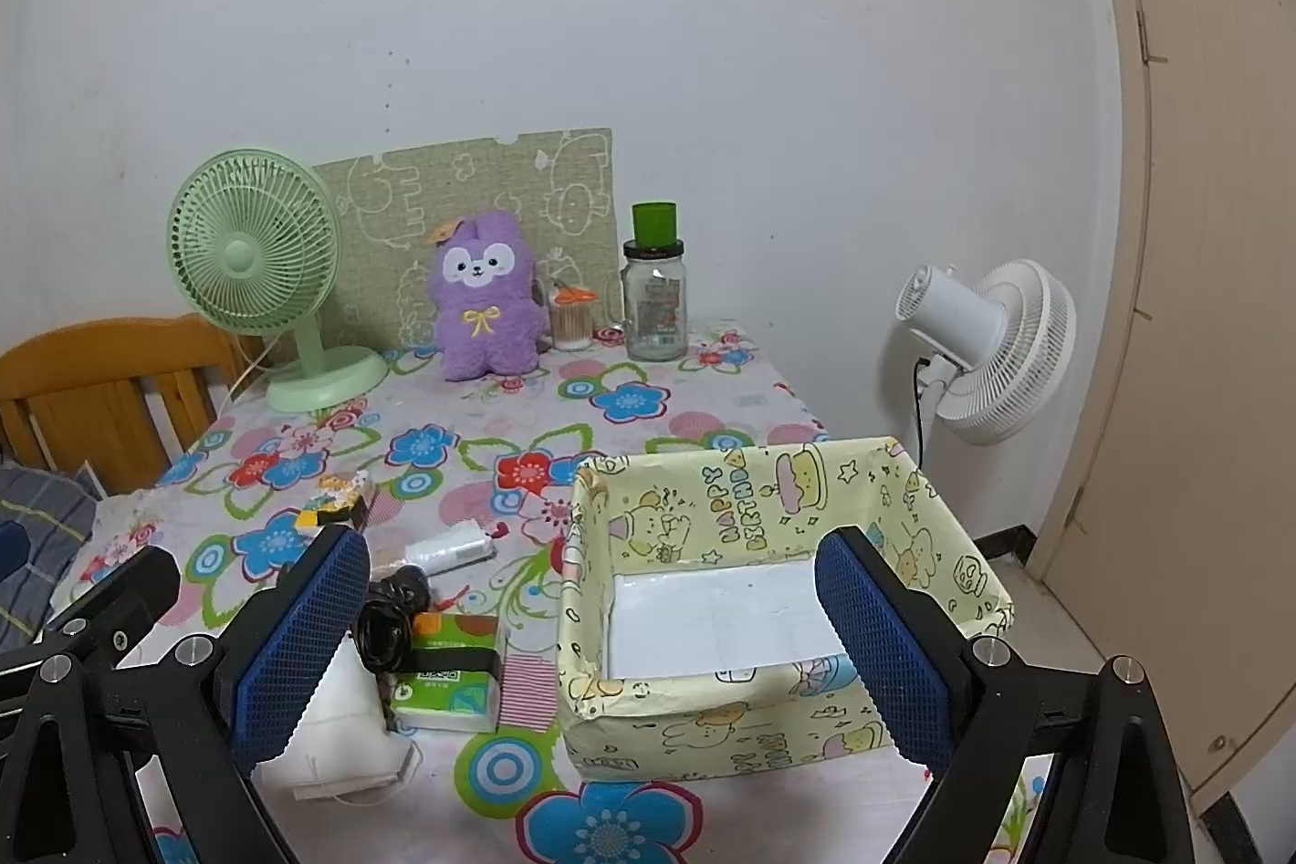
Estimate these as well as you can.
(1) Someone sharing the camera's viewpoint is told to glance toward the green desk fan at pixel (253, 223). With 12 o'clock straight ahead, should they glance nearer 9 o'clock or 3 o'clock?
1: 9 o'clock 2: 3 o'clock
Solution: 1: 9 o'clock
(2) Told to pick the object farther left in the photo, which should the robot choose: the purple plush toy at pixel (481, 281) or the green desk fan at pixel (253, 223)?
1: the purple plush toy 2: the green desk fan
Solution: 2: the green desk fan
